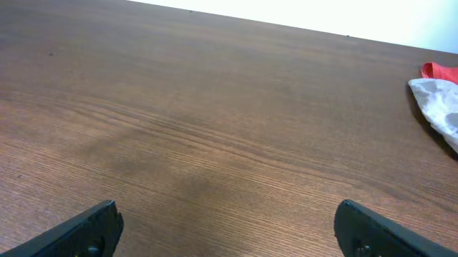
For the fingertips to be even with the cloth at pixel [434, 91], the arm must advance 0.264m.
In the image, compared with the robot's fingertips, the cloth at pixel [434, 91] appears higher.
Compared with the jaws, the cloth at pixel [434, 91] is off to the right.
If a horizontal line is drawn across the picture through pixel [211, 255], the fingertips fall above it.
